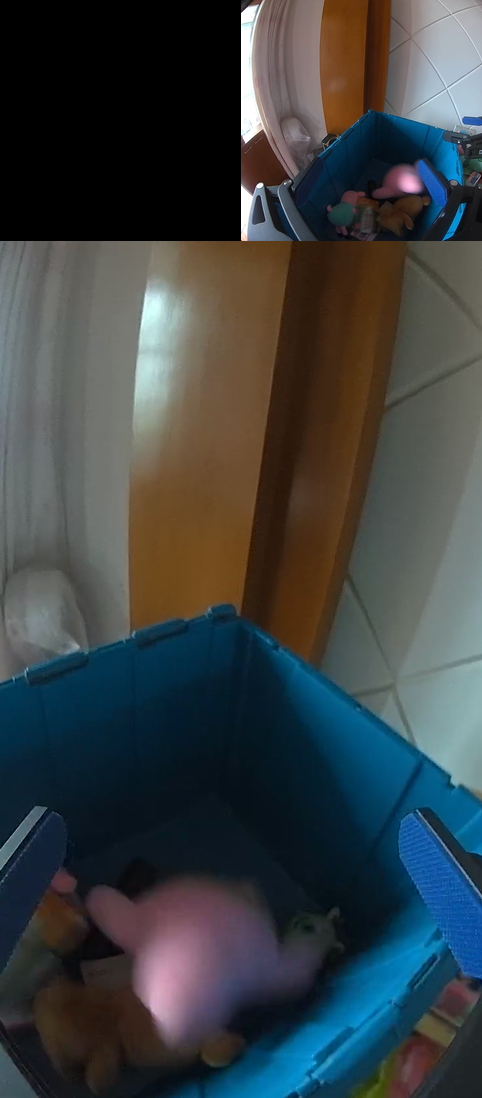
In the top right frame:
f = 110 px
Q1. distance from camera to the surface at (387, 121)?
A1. The surface at (387, 121) sits about 20.8 inches away.

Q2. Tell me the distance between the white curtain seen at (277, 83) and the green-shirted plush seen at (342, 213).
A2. Just about 46.1 inches.

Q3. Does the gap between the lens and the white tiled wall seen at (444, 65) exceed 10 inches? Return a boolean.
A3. True

